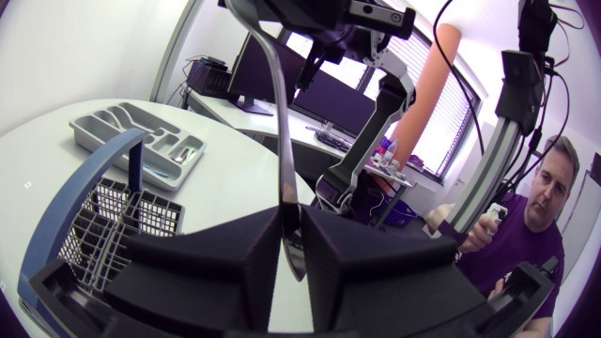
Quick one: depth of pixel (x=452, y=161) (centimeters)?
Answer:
308.1 cm
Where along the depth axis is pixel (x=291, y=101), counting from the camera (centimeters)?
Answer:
176.0 cm
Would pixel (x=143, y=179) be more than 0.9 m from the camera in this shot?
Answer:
No
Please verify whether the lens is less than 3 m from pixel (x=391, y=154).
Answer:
Yes
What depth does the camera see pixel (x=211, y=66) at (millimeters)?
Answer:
1286 mm
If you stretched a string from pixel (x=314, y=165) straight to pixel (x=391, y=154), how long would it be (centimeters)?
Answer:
101.5 cm
